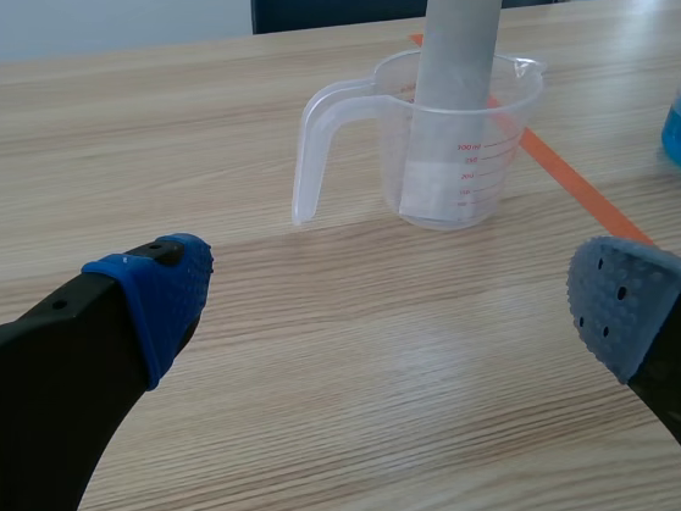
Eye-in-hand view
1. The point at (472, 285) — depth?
Close to 266 mm.
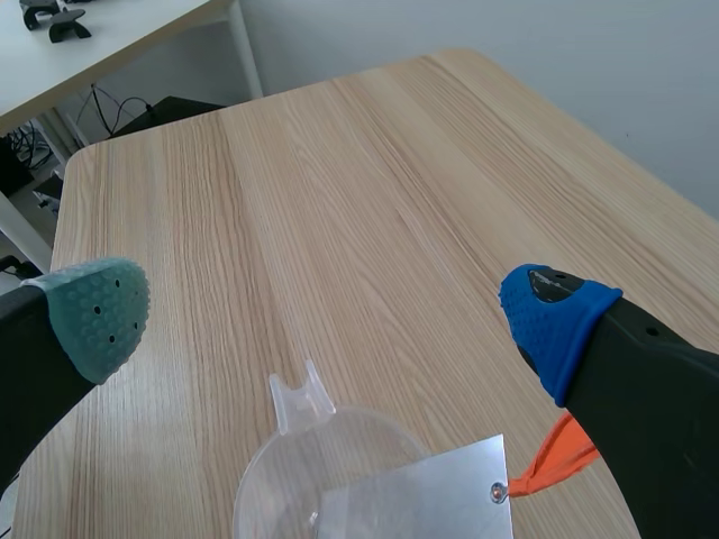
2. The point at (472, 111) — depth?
Close to 545 mm.
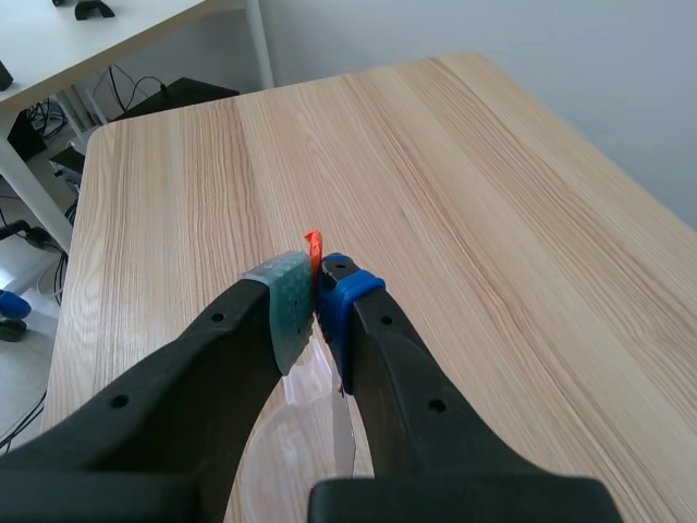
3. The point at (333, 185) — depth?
Close to 477 mm.
